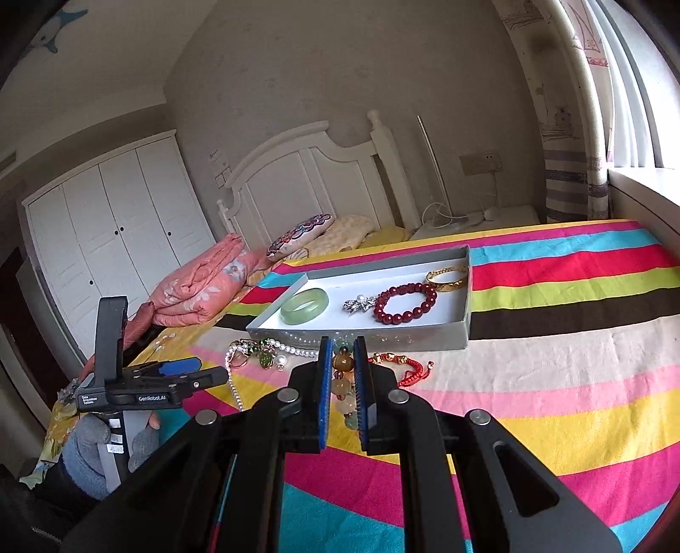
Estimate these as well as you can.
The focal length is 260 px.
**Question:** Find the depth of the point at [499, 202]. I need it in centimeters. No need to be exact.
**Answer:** 92

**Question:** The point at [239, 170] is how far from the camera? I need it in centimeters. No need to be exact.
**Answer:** 159

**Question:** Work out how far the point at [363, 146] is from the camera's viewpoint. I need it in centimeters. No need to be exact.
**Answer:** 109

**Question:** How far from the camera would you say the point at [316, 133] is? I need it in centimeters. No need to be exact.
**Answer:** 118

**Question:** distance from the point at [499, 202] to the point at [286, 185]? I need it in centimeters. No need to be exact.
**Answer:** 115

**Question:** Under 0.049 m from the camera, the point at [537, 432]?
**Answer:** no

